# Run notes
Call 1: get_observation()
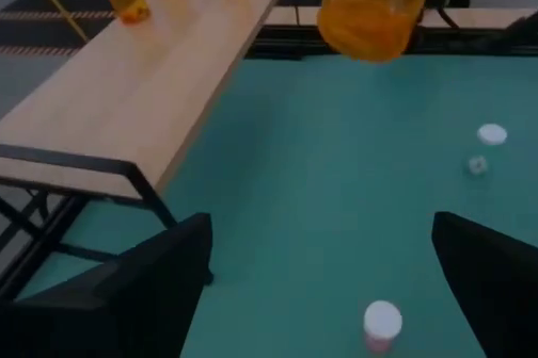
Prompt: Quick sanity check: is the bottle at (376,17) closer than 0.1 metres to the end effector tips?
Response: Yes.

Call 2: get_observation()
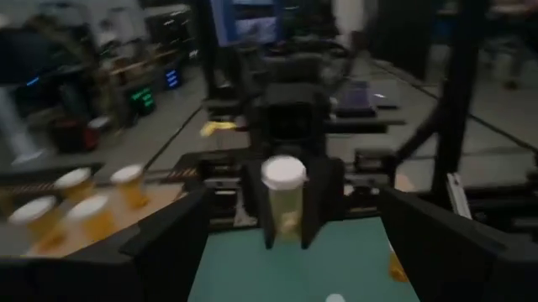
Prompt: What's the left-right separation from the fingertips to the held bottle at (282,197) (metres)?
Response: 0.003 to the left

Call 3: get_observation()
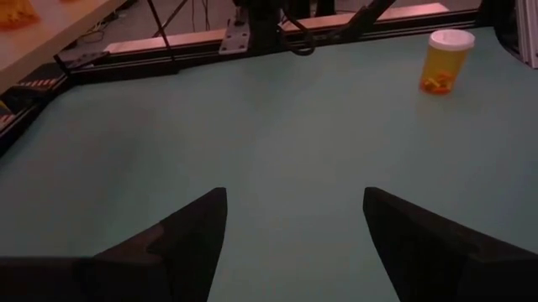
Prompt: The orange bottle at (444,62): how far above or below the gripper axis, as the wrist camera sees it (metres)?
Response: 0.048 up

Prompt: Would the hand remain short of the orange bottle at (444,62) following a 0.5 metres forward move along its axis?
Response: No.

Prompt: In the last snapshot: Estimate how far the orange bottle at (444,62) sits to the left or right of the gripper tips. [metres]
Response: 0.192 to the right

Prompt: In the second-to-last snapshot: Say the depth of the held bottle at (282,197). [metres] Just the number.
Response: 0.170

